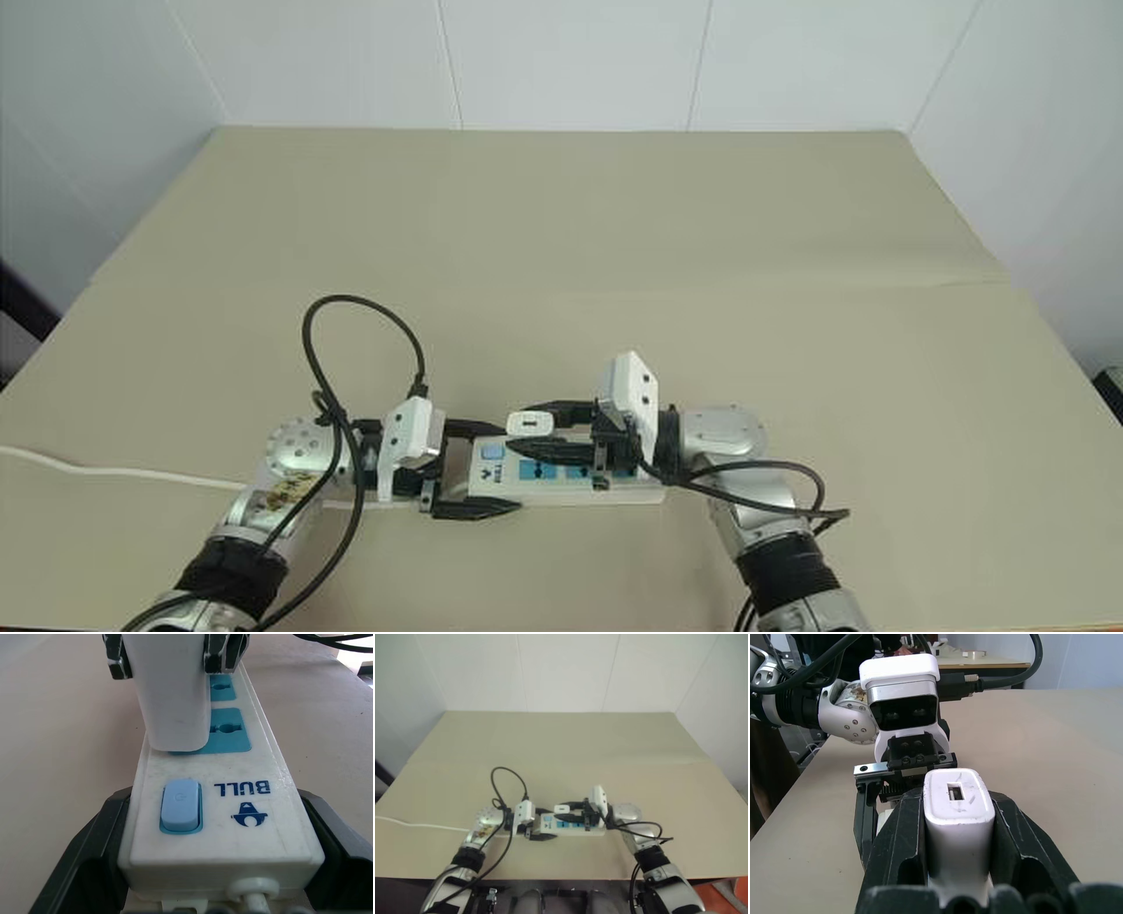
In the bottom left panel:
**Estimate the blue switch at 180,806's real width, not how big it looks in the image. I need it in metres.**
0.011 metres

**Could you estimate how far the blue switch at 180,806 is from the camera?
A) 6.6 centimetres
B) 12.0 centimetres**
A

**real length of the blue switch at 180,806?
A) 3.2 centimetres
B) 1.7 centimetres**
B

